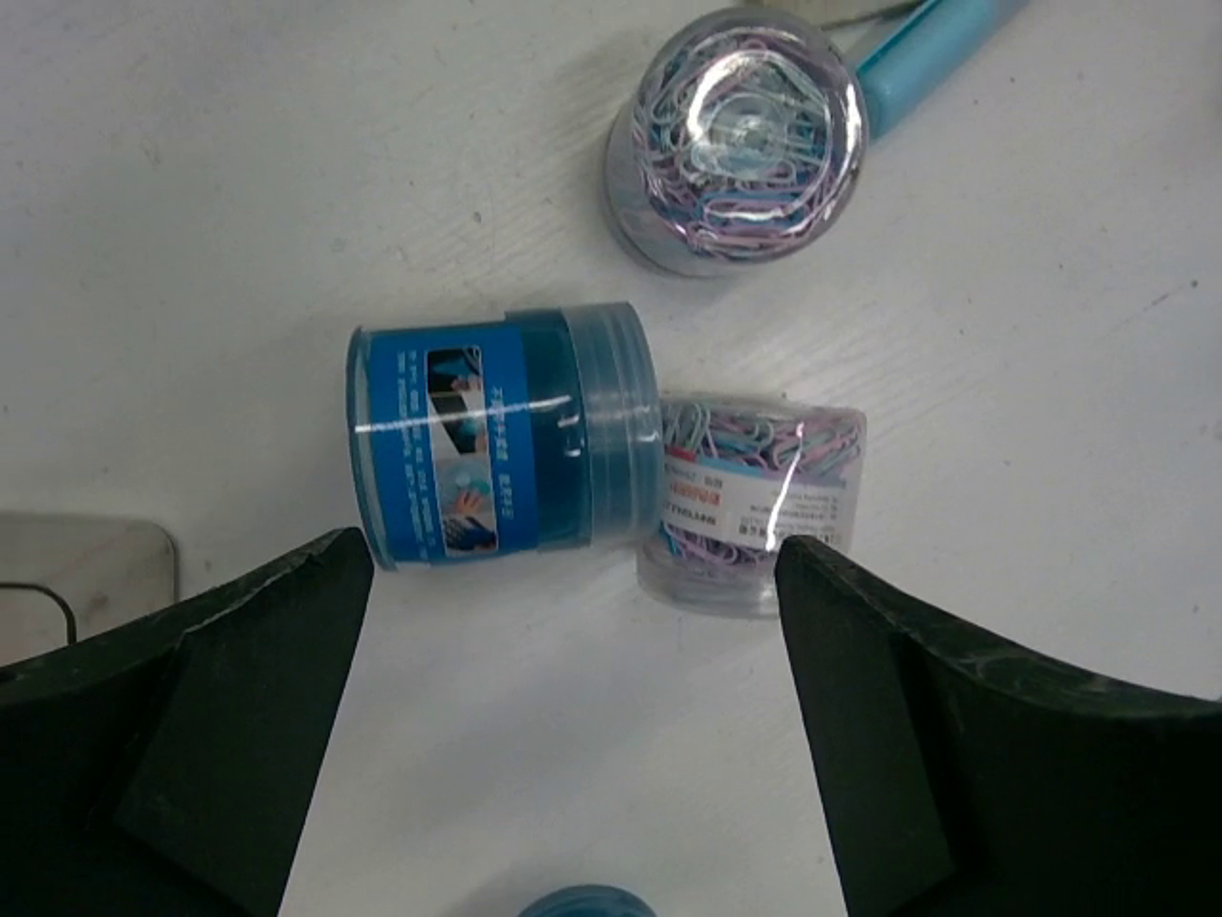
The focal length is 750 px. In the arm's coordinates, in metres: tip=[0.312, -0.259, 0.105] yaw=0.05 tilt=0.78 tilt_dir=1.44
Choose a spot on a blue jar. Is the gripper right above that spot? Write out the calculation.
Blue jar: pixel (503, 438)
Going straight down, the gripper lands at: (554, 522)
Gap right in the picture ≈ -0.012 m
Gap up in the picture ≈ 0.021 m
Picture right, in the arm's axes = (cos(yaw), sin(yaw)) = (cos(0.05), sin(0.05)) = (0.999, 0.050)
Picture up, in the arm's axes = (-sin(yaw), cos(yaw)) = (-0.050, 0.999)
Move = gap right × picture right + gap up × picture up = -0.012 × (0.999, 0.050) + 0.021 × (-0.050, 0.999) = (-0.013, 0.020) m
New position = tip + move = (0.312, -0.259) + (-0.013, 0.020) = (0.299, -0.239) m
Length of the move = √((-0.013)² + 0.020²) = 0.024 m
Lined up (within 0.02 m)? 0.024 ≥ 0.02, so no
